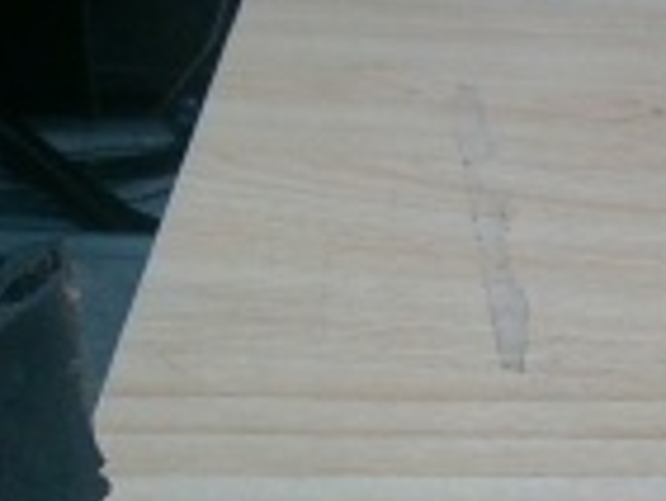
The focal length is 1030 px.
1. Determine whether the surface at [507, 271] is positioned farther from the camera than the surface at [73, 40].
No
2. Work out how far the surface at [507, 271] is from the surface at [611, 21].
233 mm
3. The surface at [611, 21] and the surface at [503, 300]: which is further from the camera?
The surface at [611, 21]
